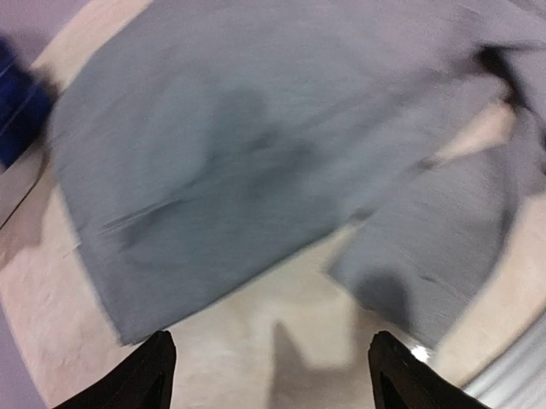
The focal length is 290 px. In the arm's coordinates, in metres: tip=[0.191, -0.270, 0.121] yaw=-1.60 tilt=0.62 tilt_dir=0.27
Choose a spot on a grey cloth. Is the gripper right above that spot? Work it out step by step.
Grey cloth: pixel (228, 129)
Going straight down, the gripper lands at: (304, 295)
Offset right in the image ≈ -0.062 m
Offset up in the image ≈ 0.133 m
Image right, in the arm's axes = (cos(yaw), sin(yaw)) = (cos(-1.60), sin(-1.60)) = (-0.029, -1.000)
Image up, in the arm's axes = (-sin(yaw), cos(yaw)) = (1.000, -0.029)
Move = offset right · image right + offset up · image up = -0.062 · (-0.029, -1.000) + 0.133 · (1.000, -0.029) = (0.135, 0.058) m
Target = tip + move = (0.191, -0.270) + (0.135, 0.058) = (0.326, -0.212) m
Distance to move = √(0.135² + 0.058²) = 0.147 m
Lined up (within 0.02 m)? 0.147 ≥ 0.02, so no
